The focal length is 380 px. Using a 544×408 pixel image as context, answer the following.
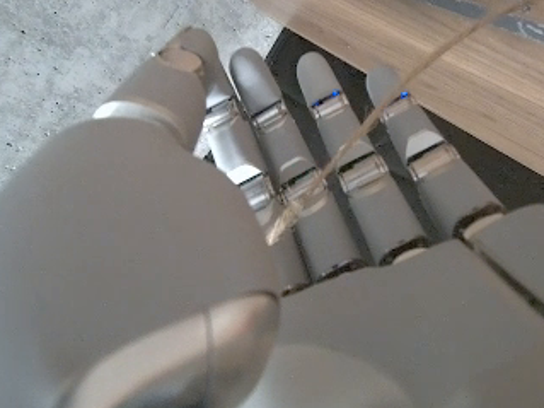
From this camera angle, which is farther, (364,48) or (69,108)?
(69,108)

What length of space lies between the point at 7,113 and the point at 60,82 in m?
0.099

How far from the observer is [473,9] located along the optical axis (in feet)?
0.867

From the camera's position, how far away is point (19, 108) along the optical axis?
70.4cm

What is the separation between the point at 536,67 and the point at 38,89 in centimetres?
76.1

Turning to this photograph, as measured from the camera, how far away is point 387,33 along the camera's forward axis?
1.367ft

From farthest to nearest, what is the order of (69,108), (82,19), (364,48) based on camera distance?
1. (69,108)
2. (82,19)
3. (364,48)

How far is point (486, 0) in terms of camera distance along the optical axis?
0.806 feet

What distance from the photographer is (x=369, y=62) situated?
560mm

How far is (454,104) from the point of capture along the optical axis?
1.476 feet

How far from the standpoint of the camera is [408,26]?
36.6 centimetres

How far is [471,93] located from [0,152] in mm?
786

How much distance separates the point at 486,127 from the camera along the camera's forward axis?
43.6 centimetres

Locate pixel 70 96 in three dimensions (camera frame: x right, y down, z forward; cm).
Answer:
(-37.7, -18.9, 73.6)

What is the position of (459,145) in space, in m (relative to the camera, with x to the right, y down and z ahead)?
(0.261, -0.074, 0.506)

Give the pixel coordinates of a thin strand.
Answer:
(444, 52)

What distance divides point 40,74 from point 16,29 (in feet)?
0.241

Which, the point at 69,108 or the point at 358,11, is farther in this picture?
the point at 69,108
